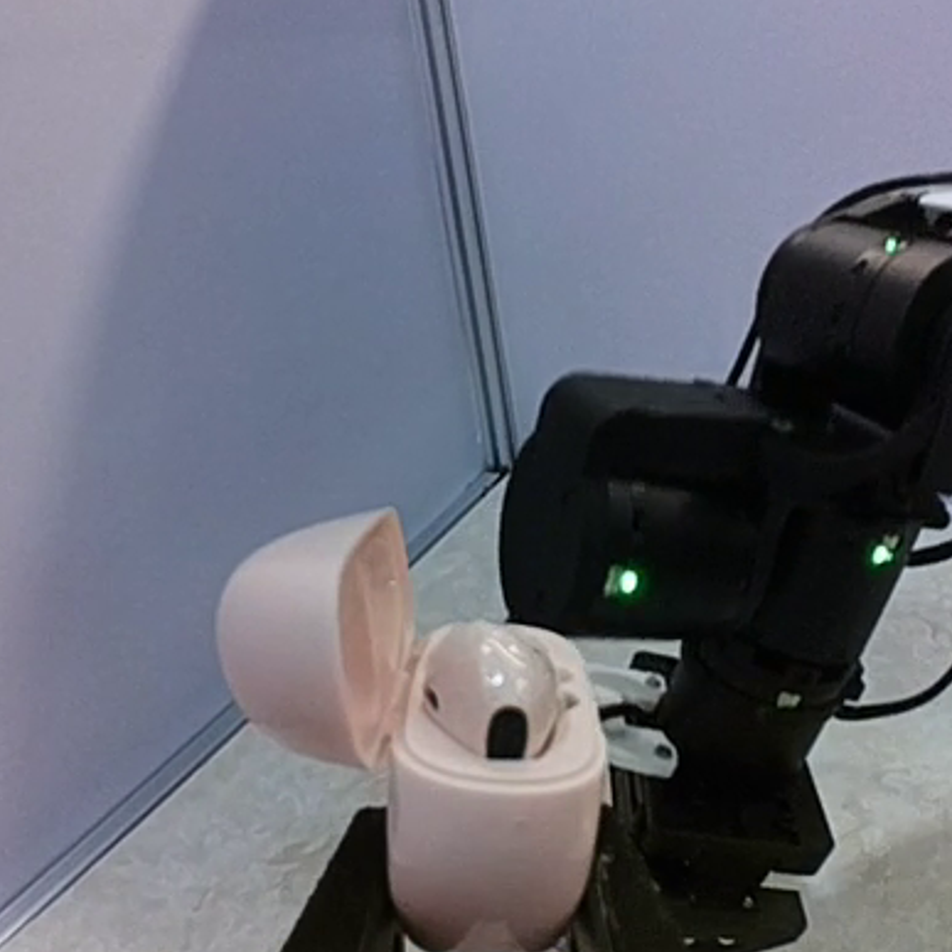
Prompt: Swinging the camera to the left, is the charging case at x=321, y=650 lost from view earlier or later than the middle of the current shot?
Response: Later

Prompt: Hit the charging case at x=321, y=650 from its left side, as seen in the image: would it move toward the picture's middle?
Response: Yes

